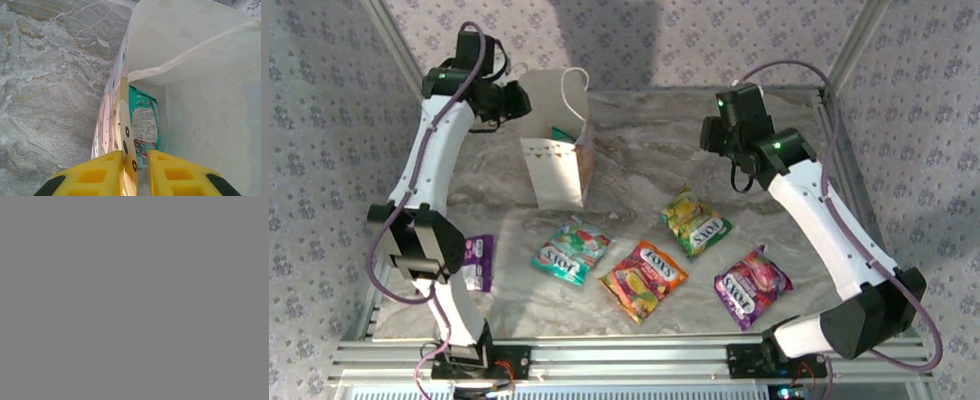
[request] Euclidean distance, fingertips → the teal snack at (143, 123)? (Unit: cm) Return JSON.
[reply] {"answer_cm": 17.3}
